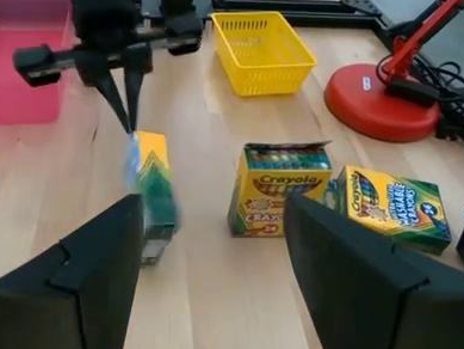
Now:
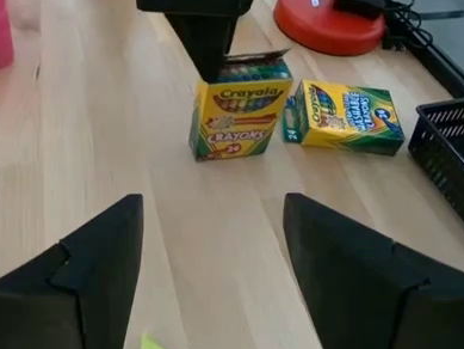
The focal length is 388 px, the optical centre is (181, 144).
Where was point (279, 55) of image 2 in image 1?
[321, 145]
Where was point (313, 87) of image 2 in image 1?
[356, 174]
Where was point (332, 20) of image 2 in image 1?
[382, 106]
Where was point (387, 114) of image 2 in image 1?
[433, 210]
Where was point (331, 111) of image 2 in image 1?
[372, 201]
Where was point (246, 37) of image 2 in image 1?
[294, 114]
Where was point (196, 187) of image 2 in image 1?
[228, 263]
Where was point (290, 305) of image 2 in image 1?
out of view
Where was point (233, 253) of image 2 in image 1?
[257, 339]
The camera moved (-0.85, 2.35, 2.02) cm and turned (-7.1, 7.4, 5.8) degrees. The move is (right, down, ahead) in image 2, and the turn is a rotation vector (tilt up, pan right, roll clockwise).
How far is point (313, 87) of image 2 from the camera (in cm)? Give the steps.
Match in image 1: (356, 174)
Lens distortion: small
Corrected for the turn = (356, 174) rotated by (7.1, -7.4, -5.8) degrees = (298, 111)
Shift in y = 111 − 87 = 24 px
Pixels from centre = 111 − 144 = -33 px
Depth = (focal length × move down − pixels from centre × move ahead) ÷ shift = (388 × 2.35 − (-33) × 2.02) ÷ 24 = (911.8 − (-66.66)) ÷ 24 = 978.46 ÷ 24 = 40.8 cm
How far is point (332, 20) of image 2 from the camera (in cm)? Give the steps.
Match in image 1: (382, 106)
Lens distortion: small
Corrected for the turn = (382, 106) rotated by (7.1, -7.4, -5.8) degrees = (319, 43)
Shift in y = 43 − 20 = 23 px
Pixels from centre = 43 − 144 = -101 px
Depth = (focal length × move down − pixels from centre × move ahead) ÷ shift = (388 × 2.35 − (-101) × 2.02) ÷ 23 = (911.8 − (-204.02)) ÷ 23 = 1115.82 ÷ 23 = 48.5 cm
